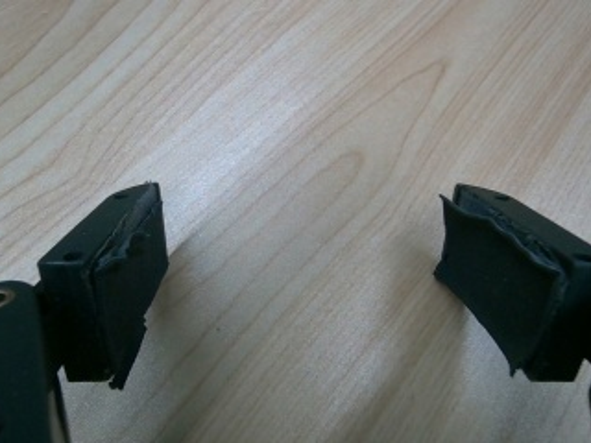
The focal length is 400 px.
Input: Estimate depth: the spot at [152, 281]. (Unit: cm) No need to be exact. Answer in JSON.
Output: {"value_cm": 8}
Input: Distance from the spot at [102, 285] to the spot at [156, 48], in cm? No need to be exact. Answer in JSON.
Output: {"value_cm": 10}
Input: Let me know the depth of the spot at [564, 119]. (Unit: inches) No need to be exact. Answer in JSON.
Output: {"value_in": 5}
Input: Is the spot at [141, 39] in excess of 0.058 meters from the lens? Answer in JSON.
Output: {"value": true}
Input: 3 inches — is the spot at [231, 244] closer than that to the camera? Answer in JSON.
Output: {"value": false}
